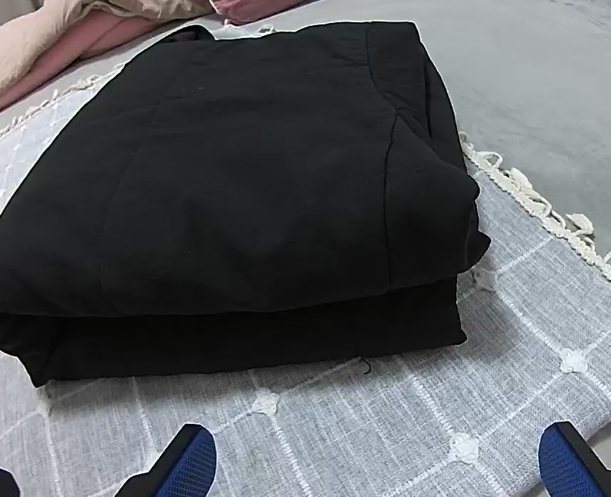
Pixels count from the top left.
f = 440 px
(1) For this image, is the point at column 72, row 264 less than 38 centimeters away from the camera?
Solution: Yes.
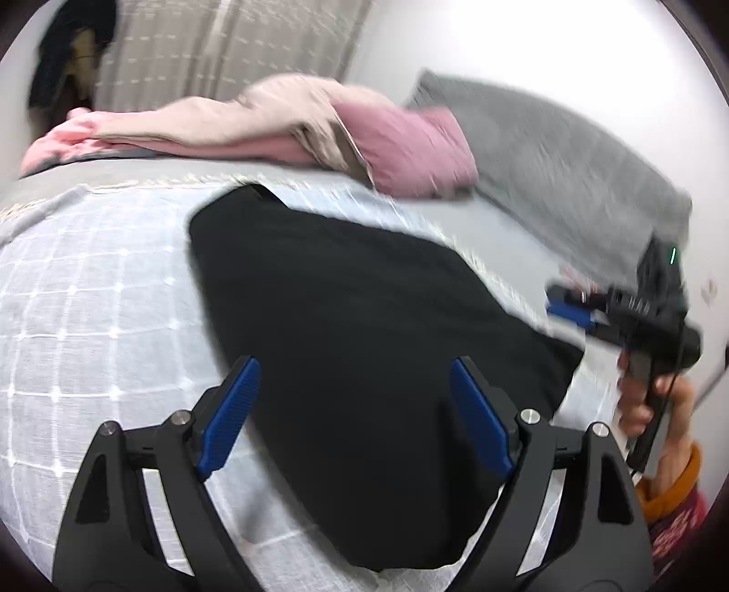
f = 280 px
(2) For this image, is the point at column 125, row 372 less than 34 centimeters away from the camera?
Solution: Yes.
